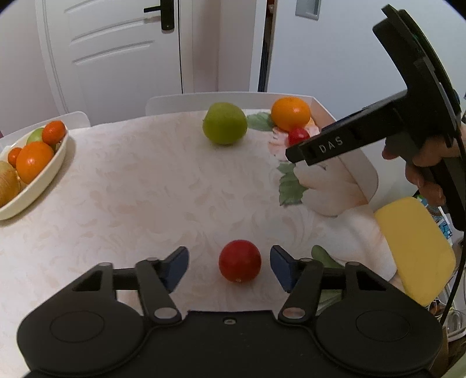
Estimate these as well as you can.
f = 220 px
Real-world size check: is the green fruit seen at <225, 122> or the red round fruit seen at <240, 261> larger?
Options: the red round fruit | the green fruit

the green fruit

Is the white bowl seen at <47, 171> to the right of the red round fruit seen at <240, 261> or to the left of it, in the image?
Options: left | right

left

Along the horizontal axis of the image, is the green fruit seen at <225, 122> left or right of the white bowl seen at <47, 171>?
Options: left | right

right

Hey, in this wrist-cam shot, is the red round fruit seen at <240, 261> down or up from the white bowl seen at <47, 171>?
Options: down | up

down

